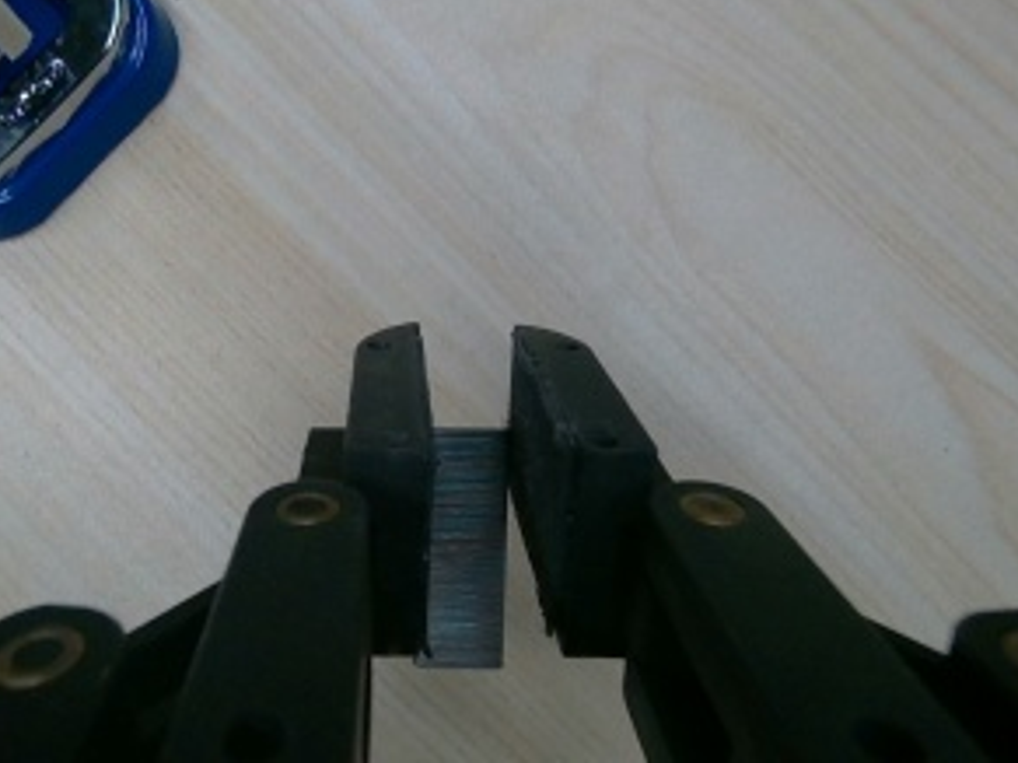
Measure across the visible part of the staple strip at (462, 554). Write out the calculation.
Physical size ≈ 3.0 cm
Endpoints: (457, 668), (468, 427)
Size in the image = √((468 - 457)² + (668 - 427)²) = 241 px
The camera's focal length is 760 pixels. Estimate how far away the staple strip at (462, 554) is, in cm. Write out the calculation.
Depth = focal length × physical size / size in the image = 760 × 3.0 / 241 = 9.5 cm
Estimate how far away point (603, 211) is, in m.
0.145
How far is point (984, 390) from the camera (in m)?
0.143
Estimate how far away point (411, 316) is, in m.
0.143
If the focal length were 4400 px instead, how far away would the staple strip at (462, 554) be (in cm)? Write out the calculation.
Depth = focal length × physical size / size in the image = 4400 × 3.0 / 241 = 54.8 cm
